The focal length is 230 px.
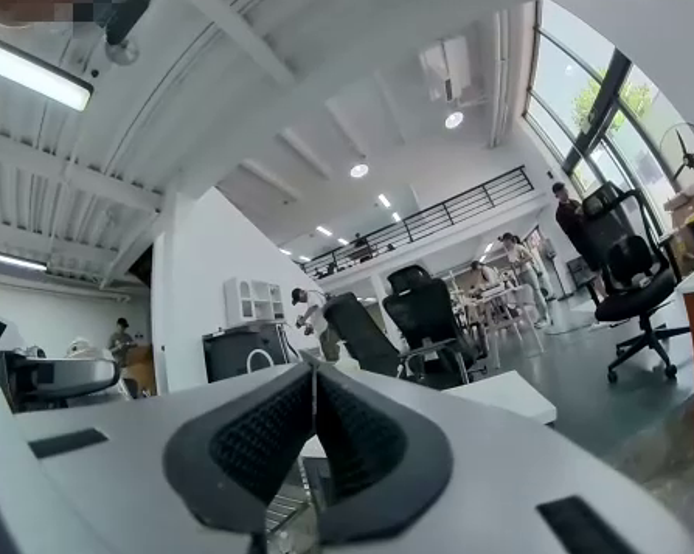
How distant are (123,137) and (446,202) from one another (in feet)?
23.119

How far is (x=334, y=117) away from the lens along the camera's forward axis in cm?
534.3

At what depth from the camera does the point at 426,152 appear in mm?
6579

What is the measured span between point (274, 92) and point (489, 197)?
631.4 centimetres

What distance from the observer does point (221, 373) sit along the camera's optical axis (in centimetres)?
156.4

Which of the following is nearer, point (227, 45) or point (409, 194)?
point (227, 45)

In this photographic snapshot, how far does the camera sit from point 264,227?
8.123 meters

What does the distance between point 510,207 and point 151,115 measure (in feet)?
24.136

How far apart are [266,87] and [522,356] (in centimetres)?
349.5

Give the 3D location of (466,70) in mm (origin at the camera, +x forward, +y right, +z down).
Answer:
(3791, 2765, -4384)

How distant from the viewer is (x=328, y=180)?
25.414 feet

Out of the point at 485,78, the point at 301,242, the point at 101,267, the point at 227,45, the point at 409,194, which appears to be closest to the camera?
the point at 227,45

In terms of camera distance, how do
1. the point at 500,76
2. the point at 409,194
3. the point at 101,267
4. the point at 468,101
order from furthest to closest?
the point at 409,194 → the point at 468,101 → the point at 500,76 → the point at 101,267

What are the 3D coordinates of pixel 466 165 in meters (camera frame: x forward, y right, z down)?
(6.194, 3.605, -3.207)

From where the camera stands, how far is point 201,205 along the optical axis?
3.120 metres

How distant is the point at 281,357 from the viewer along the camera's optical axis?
5.797 feet

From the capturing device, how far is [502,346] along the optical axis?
3.019 meters

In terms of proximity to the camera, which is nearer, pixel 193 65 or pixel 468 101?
pixel 193 65

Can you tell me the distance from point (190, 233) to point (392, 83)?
5.648 m

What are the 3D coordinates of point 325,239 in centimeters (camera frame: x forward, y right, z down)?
(824.7, -76.4, -132.4)

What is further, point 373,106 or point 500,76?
point 373,106

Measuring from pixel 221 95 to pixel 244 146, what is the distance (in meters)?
0.434

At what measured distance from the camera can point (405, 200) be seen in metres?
7.023
